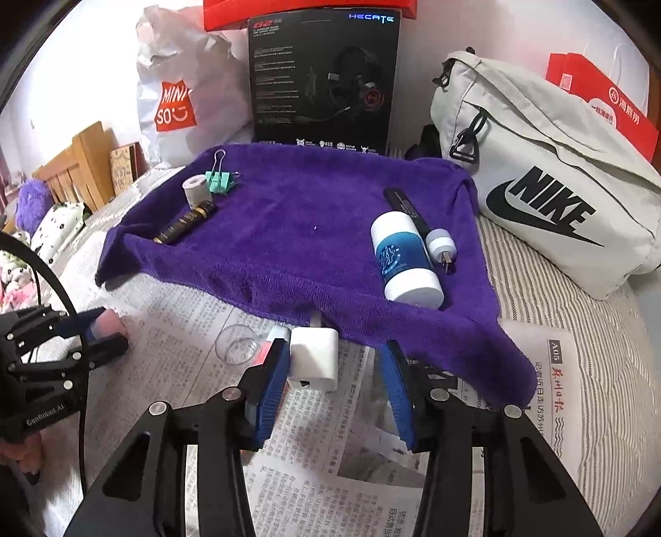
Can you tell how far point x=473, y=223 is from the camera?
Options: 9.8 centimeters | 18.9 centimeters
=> 18.9 centimeters
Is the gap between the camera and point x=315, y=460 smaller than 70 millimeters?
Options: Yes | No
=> No
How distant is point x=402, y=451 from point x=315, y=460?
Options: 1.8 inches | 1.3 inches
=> 1.8 inches
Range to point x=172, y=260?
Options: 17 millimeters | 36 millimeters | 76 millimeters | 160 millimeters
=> 160 millimeters
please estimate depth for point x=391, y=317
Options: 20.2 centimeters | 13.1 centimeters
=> 13.1 centimeters
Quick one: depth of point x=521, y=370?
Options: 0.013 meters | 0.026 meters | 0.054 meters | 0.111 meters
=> 0.111 meters
